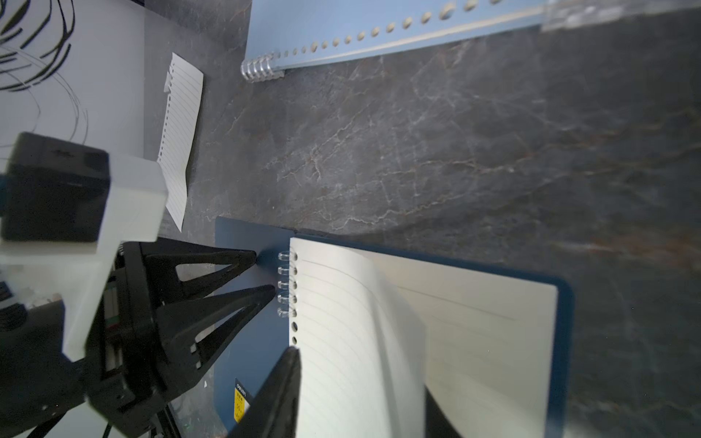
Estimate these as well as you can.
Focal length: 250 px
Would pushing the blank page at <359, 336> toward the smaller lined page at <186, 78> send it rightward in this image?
no
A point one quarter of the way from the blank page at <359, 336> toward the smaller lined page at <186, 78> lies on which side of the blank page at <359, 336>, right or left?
left
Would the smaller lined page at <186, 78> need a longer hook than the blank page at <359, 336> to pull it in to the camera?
yes
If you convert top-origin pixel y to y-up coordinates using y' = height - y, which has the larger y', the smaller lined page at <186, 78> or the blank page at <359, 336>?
the smaller lined page
